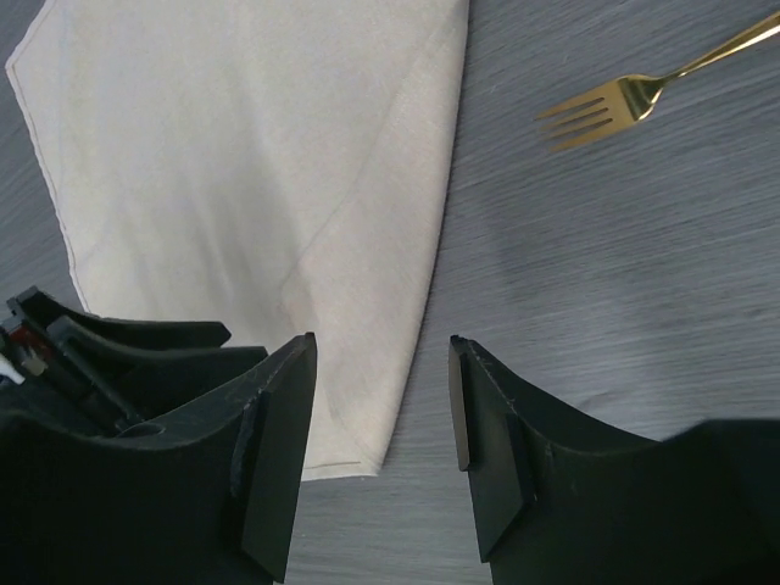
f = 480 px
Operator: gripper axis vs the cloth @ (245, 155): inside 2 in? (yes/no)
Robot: no
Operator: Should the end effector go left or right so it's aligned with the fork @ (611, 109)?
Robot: right
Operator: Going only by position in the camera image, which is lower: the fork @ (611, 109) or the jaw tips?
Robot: the jaw tips
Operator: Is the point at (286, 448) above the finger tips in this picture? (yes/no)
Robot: no
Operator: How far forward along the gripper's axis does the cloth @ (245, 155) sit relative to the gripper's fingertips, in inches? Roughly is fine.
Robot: 9 in
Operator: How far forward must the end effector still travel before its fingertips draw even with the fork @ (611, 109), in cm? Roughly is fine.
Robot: 13 cm
